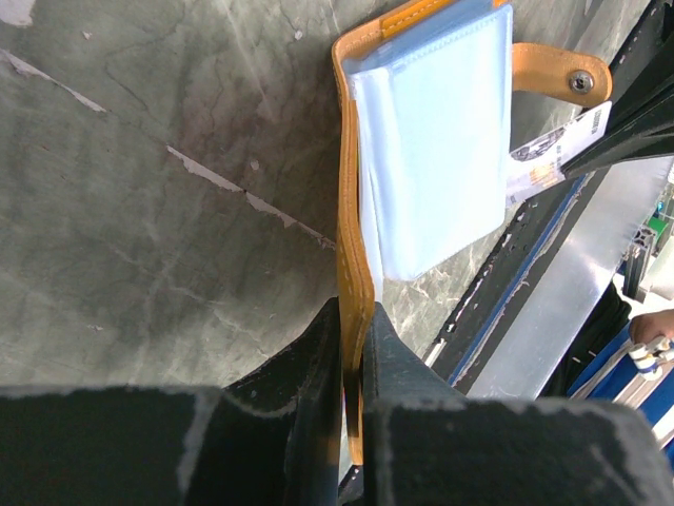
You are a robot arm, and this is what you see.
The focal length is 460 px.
[INFO] the surface at (x=245, y=231) distance to camera: 14.0 centimeters
[INFO] the surface at (x=289, y=73) distance to camera: 12.4 centimeters
[INFO] the surface at (x=597, y=124) distance to camera: 18.7 centimeters
